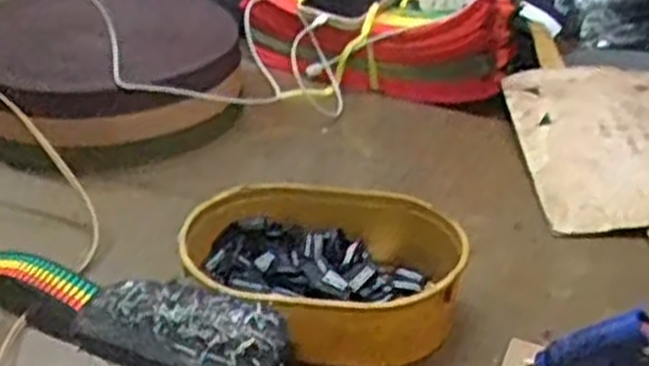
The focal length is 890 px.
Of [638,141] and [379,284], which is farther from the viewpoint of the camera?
[638,141]

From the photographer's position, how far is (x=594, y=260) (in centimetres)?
69.1

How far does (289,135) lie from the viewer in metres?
0.846

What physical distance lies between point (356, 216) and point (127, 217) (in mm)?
186

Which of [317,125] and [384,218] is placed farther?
[317,125]

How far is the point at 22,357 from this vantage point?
0.571 m

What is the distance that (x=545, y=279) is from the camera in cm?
66.7

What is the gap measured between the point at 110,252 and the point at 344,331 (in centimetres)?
22.3

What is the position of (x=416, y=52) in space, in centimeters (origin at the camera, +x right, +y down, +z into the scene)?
(8.9, -12.7, 86.4)

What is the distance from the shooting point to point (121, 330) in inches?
16.65

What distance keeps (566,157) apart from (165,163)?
347mm

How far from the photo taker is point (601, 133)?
0.789 m

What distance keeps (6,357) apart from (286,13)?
46.2 cm

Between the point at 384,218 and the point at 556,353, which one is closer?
the point at 556,353

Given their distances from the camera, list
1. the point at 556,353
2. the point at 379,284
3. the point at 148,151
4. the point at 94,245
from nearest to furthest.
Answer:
1. the point at 556,353
2. the point at 379,284
3. the point at 94,245
4. the point at 148,151

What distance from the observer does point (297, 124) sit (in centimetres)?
84.2

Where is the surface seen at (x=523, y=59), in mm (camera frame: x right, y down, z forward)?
(197, -122, 879)

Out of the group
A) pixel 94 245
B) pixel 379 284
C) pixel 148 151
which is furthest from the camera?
pixel 148 151

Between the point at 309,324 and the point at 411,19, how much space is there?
1.397ft

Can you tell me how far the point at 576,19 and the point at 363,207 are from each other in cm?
46.7

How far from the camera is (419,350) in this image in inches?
22.28

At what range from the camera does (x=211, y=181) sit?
76.1 centimetres

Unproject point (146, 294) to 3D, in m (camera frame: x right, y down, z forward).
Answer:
(-0.086, 0.054, 0.439)
